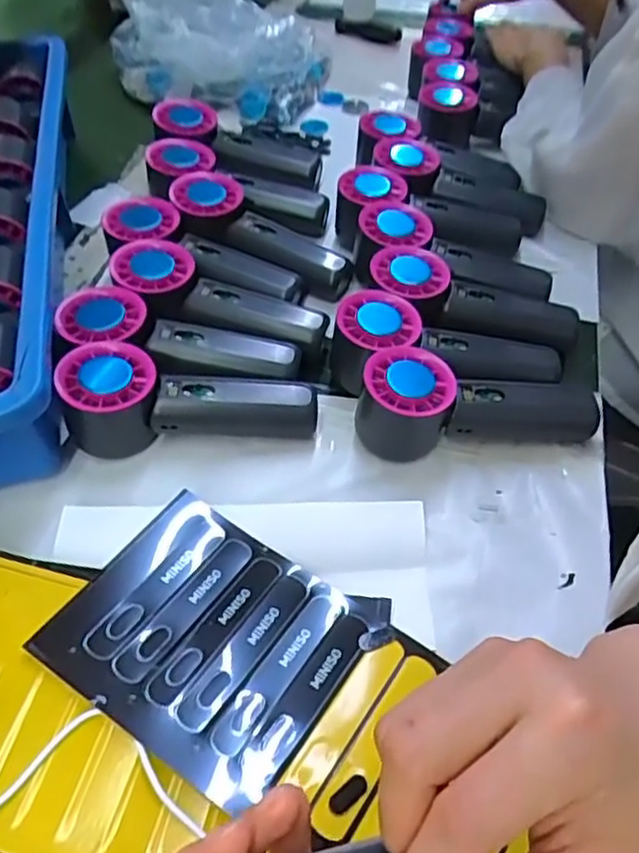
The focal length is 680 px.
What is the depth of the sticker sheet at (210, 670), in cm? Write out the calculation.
Edges: (107, 563), (313, 731)
Physical span ≈ 13.4 cm
Apparent span = √((313 - 107)² + (731 - 563)²) = 266 px
Depth = focal length · physical span / apparent span = 680 · 13.4 / 266 = 34.3 cm
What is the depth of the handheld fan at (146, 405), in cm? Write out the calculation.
Edges: (59, 398), (317, 398)
Physical span ≈ 16.2 cm
Apparent span = 317 - 59 = 258 px
Depth = focal length · physical span / apparent span = 680 · 16.2 / 258 = 42.7 cm
